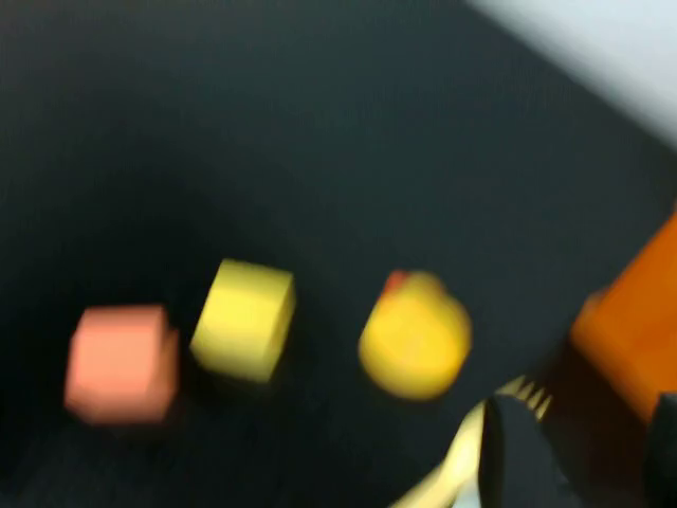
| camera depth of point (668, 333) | 28.9 cm. |
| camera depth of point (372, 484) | 30.6 cm. |
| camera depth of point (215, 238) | 37.4 cm. |
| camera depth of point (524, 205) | 39.1 cm. |
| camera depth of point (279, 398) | 32.7 cm. |
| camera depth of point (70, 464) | 30.9 cm. |
